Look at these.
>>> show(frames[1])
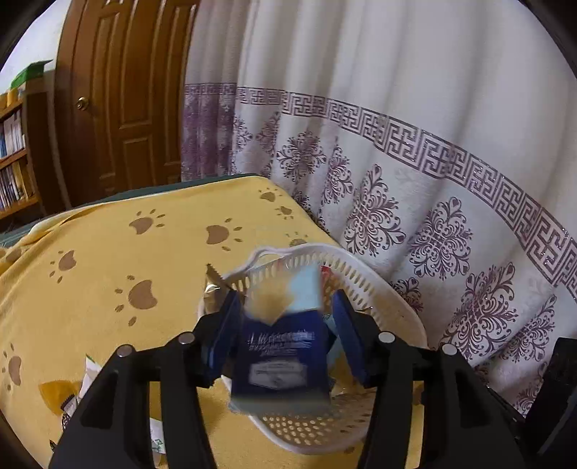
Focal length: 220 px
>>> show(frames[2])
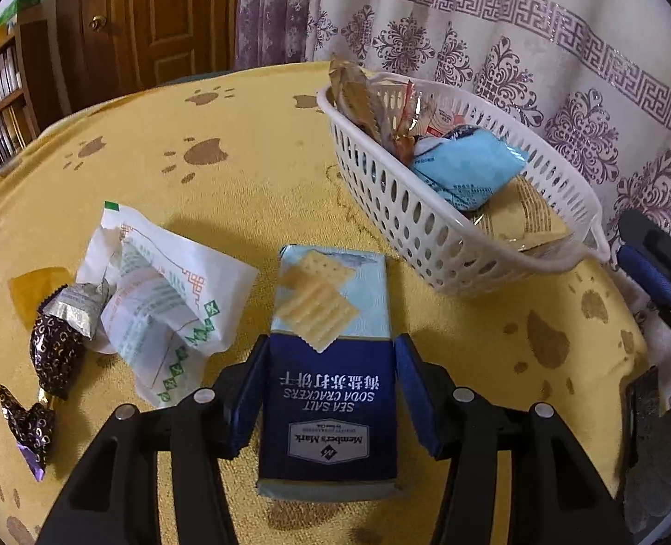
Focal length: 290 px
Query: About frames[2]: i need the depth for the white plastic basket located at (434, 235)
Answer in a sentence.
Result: The depth is 0.105 m.
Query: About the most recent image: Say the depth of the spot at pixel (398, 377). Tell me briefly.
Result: Roughly 0.107 m.
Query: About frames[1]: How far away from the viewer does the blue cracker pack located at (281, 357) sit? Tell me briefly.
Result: 0.110 m from the camera.
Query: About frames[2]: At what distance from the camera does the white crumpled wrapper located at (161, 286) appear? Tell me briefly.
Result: Roughly 0.099 m.
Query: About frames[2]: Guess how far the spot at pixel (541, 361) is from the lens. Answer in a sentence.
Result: It's 0.136 m away.
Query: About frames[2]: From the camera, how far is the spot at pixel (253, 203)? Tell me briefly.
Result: Estimated at 0.177 m.
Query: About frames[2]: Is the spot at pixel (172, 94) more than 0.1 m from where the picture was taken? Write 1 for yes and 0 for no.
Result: 1
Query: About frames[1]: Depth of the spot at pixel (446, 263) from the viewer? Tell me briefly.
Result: About 0.281 m from the camera.
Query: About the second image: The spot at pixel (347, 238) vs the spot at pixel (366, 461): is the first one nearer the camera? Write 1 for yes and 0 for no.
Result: 0
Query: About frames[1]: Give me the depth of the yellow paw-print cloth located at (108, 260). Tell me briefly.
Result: 0.237 m from the camera.
